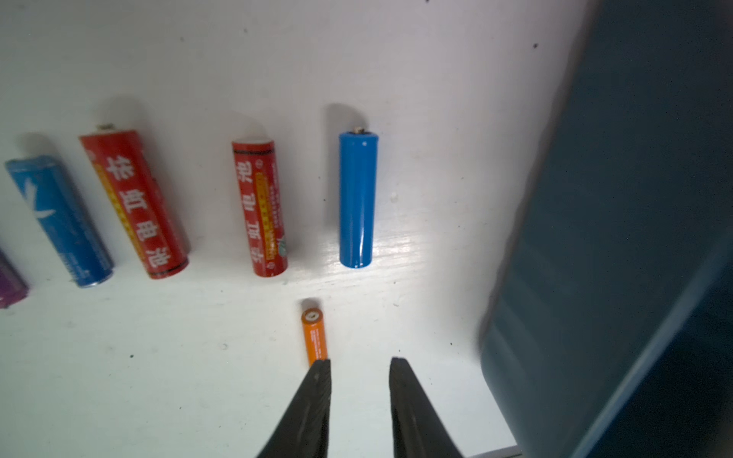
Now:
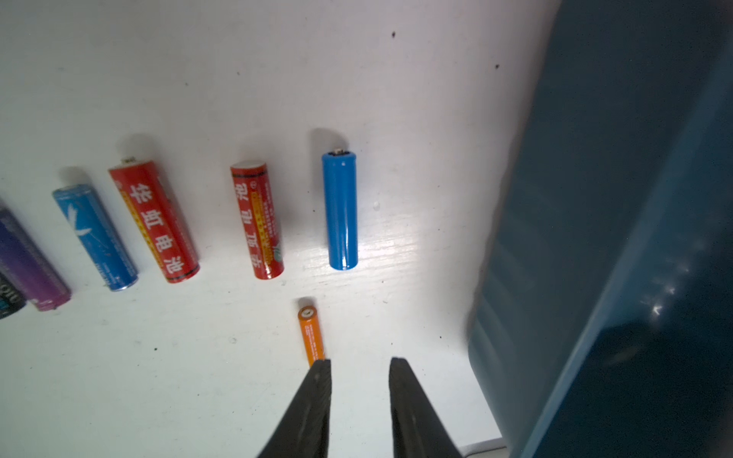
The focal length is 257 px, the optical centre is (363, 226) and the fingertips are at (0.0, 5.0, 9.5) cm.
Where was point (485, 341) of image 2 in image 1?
[503, 348]
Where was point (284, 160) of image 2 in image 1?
[293, 141]
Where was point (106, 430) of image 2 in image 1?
[69, 449]
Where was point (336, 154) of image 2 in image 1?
[356, 133]
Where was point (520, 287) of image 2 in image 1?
[553, 290]
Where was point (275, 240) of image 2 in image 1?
[280, 232]
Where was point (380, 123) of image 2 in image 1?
[405, 102]
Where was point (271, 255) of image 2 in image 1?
[275, 249]
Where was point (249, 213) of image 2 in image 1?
[252, 198]
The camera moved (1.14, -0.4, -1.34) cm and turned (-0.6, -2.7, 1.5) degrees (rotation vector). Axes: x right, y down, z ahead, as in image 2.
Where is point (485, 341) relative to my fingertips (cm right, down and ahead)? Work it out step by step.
Match in image 1: (503, 348)
Lens distortion: small
Without the rotation = (503, 348) rotated by (0.6, 2.7, -1.5) degrees = (522, 344)
Disparity in x = 522 − 485 = 37 px
Pixels from centre = 522 − 363 = 159 px
Depth = (focal length × move right − pixels from centre × move ahead) ÷ disparity = (257 × 1.14 − 159 × (-1.34)) ÷ 37 = (292.98 − (-213.06)) ÷ 37 = 506.04 ÷ 37 = 13.7 cm
Right of the camera ≈ 6.5 cm
Down from the camera ≈ 5.8 cm
From the fingertips = (right, down, depth) − fingertips = (6.5, 5.8, 13.7) − (0.0, 5.0, 9.5) = (6.5, 0.8, 4.2) cm
Between the fingers? no
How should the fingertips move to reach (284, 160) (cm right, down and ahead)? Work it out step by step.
Match in image 1: (293, 141)
Lens distortion: small
Without the rotation = (293, 141) rotated by (0.6, 2.7, -1.5) degrees = (303, 141)
Disparity in x = 303 − 284 = 19 px
Pixels from centre = 303 − 363 = -60 px
Depth = (focal length × move right − pixels from centre × move ahead) ÷ disparity = (257 × 1.14 − (-60) × (-1.34)) ÷ 19 = (292.98 − 80.4) ÷ 19 = 212.58 ÷ 19 = 11.2 cm
Right of the camera ≈ -3.5 cm
Down from the camera ≈ -2.7 cm
From the fingertips = (right, down, depth) − fingertips = (-3.5, -2.7, 11.2) − (0.0, 5.0, 9.5) = (-3.5, -7.7, 1.7) cm
Between the fingers? no
